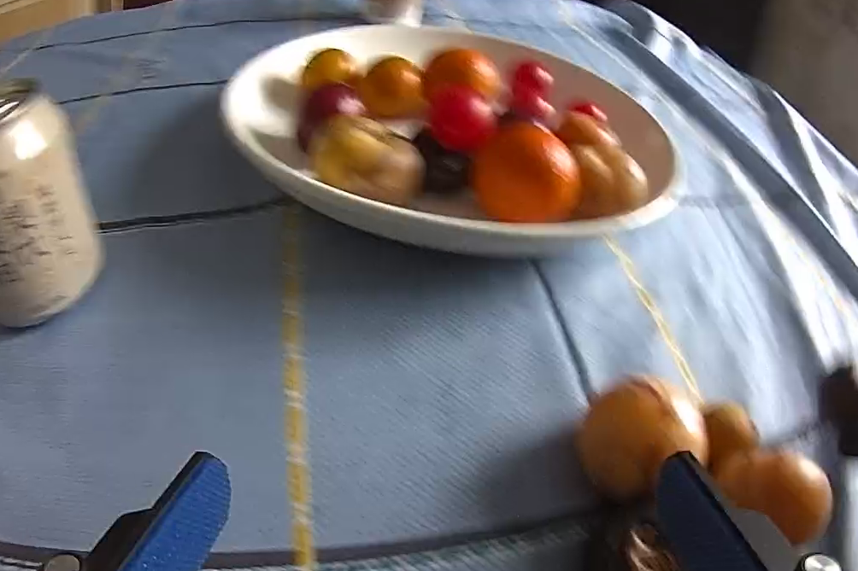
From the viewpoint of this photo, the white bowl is 274 mm away.
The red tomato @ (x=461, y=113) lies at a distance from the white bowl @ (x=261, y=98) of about 127 mm.
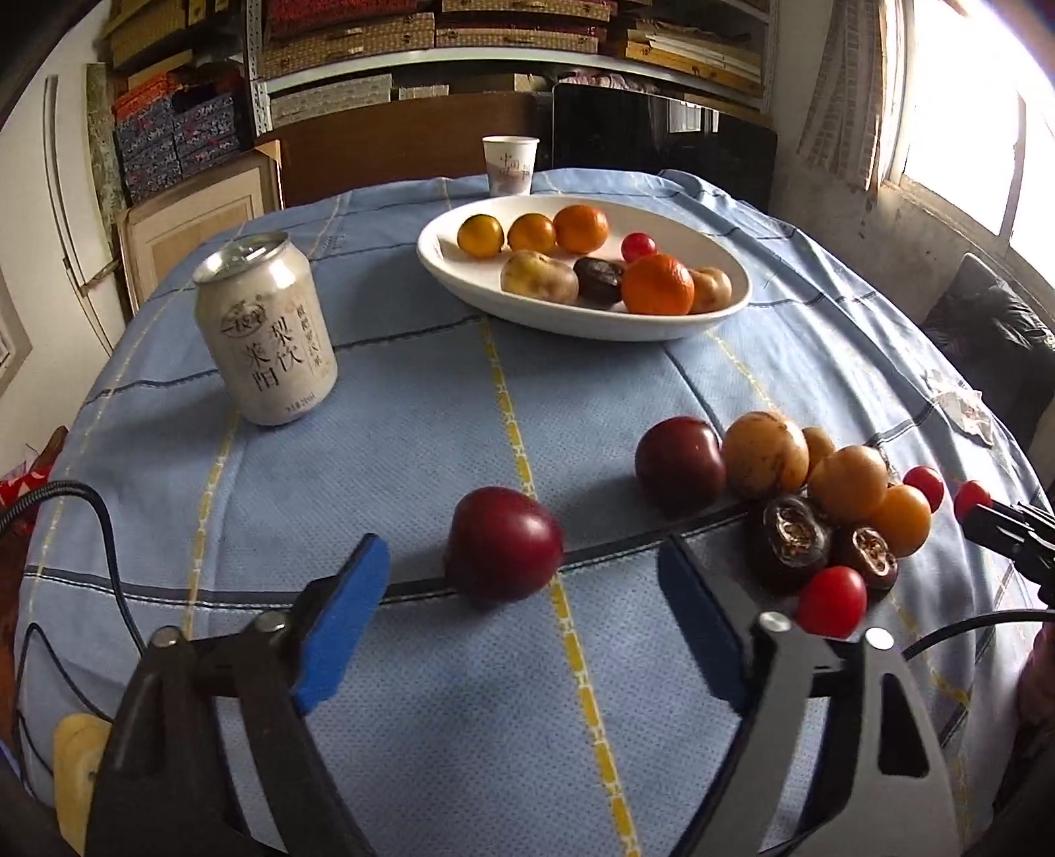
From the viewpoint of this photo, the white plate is 344 mm away.
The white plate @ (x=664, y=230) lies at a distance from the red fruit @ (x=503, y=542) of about 354 mm.
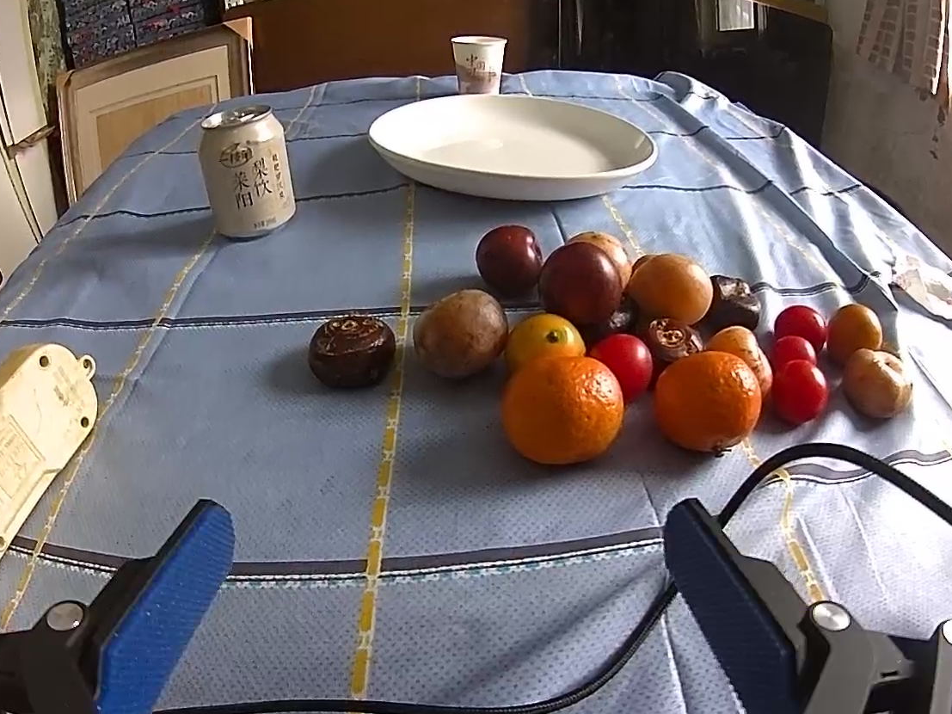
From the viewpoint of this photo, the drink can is 327 mm away.
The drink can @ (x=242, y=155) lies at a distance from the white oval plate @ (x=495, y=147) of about 257 mm.
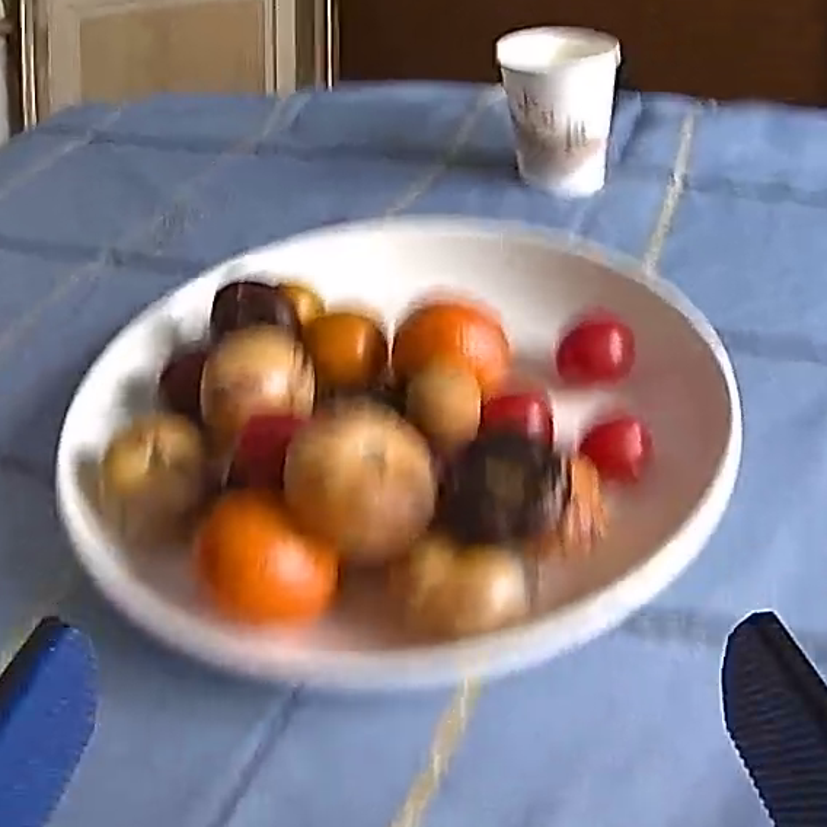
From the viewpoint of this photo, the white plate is 413 mm away.
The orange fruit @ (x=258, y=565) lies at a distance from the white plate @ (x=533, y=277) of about 210 mm.
